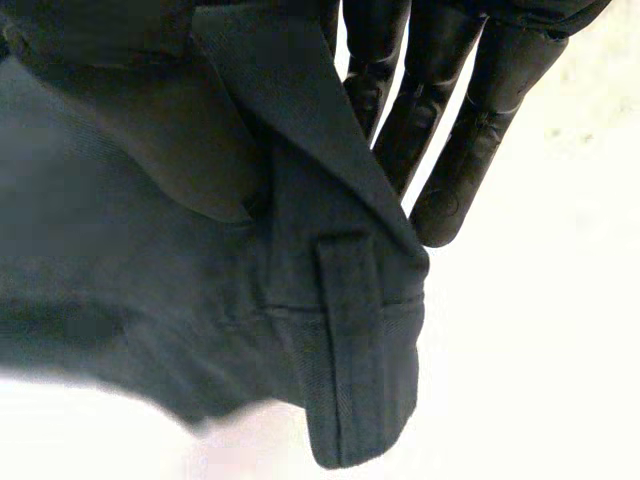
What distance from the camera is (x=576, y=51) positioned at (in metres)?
0.54

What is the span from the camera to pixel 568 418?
1.114ft

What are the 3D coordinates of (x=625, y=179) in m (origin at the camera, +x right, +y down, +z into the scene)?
(0.429, -0.080, 0.541)

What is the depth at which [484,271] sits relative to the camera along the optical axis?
1.536 feet

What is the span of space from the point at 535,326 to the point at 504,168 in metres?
0.30

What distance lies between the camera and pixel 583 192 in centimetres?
57.5

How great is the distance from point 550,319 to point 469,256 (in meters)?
0.12

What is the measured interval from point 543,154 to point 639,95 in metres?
0.13

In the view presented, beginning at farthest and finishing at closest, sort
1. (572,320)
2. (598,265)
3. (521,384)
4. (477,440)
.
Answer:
(598,265), (572,320), (521,384), (477,440)

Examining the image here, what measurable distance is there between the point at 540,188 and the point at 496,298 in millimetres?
272

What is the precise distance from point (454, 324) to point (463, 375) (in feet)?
0.18

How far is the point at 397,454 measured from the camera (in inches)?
9.66

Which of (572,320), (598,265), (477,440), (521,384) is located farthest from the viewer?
(598,265)

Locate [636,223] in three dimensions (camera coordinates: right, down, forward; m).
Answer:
(0.447, -0.019, 0.545)

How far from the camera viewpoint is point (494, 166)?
25.35 inches

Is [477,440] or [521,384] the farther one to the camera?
[521,384]

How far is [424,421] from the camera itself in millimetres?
272

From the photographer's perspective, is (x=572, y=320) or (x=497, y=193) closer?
(x=572, y=320)

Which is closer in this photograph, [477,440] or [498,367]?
[477,440]

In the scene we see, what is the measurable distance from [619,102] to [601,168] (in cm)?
8.9

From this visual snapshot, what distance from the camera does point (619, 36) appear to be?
50.9 centimetres

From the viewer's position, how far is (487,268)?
1.564ft

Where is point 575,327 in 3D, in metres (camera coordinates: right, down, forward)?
(0.312, 0.109, 0.470)
